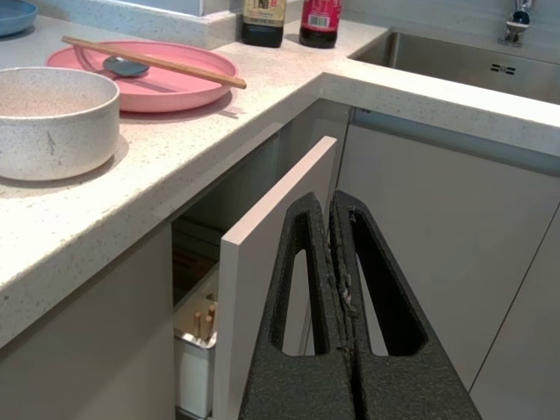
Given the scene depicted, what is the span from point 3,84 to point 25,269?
0.20 m

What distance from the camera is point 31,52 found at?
0.63 meters

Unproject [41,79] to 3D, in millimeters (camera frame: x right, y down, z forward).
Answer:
(-199, -109, 410)

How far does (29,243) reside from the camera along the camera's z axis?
0.30 meters

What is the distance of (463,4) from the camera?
1090 millimetres

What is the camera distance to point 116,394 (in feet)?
1.51

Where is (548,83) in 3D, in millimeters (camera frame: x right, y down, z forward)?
(543, -255, 979)

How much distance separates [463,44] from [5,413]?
101.4 cm

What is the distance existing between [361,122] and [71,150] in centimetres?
47.2

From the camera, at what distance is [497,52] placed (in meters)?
0.99

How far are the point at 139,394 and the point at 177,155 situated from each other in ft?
0.87

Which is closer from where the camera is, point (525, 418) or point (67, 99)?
point (67, 99)

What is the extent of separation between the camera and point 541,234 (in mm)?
696

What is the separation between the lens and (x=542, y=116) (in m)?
0.64

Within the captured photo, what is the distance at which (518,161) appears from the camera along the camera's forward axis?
2.171 feet

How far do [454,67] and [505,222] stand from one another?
1.515 feet

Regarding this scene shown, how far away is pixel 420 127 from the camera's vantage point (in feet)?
2.27

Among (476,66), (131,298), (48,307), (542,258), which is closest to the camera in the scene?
(48,307)

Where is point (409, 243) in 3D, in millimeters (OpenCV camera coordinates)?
(209, 55, 786)

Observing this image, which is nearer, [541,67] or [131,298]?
[131,298]

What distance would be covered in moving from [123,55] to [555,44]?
94.6 cm

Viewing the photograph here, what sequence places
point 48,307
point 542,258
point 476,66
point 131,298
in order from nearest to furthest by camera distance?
point 48,307
point 131,298
point 542,258
point 476,66

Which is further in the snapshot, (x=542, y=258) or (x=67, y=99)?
(x=542, y=258)
